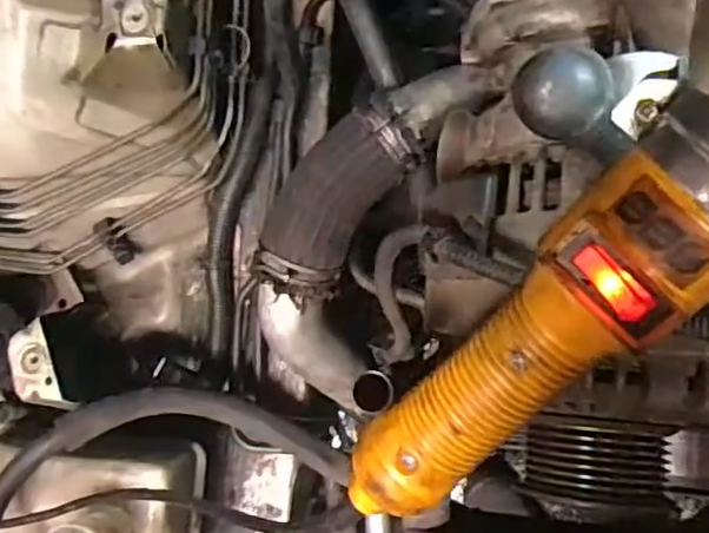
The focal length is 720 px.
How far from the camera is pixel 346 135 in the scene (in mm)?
514

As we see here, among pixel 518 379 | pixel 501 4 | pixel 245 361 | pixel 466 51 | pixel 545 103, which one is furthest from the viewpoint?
pixel 245 361

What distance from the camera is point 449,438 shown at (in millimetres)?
226

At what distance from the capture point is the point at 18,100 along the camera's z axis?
55.5 cm

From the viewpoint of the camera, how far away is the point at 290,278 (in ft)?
1.746

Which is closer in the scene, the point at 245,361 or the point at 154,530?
the point at 154,530

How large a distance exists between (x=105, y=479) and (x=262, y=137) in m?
0.312

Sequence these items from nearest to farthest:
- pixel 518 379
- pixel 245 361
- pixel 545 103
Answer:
pixel 518 379 → pixel 545 103 → pixel 245 361

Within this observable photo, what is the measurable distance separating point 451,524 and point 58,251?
538 millimetres

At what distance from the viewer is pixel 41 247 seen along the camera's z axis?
0.625 meters

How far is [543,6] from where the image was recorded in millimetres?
446

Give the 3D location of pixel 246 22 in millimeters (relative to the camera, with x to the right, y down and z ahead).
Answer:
(-88, -199, 586)

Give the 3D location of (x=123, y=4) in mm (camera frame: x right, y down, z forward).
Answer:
(-161, -182, 498)

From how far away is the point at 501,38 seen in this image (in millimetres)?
468

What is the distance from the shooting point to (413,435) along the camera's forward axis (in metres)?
0.235

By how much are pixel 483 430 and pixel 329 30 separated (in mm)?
515

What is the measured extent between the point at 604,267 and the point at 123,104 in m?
0.475

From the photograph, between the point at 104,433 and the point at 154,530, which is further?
the point at 104,433

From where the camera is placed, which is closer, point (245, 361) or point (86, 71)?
point (86, 71)

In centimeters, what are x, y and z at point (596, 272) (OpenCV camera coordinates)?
(6.3, 0.2, 18.7)

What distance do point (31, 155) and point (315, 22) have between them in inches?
10.65

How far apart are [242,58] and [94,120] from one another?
5.10 inches

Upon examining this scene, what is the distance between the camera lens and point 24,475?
20.39 inches
